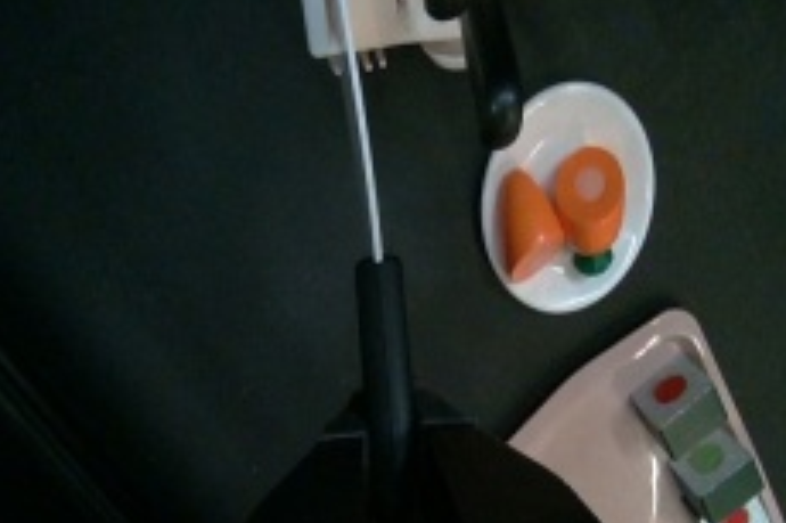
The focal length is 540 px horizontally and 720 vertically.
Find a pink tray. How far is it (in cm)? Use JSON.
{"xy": [637, 487], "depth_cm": 35.3}
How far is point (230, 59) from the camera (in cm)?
28.8
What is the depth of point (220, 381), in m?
0.339
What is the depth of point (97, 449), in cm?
35.2
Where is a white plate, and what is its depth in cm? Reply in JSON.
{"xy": [555, 138], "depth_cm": 29.1}
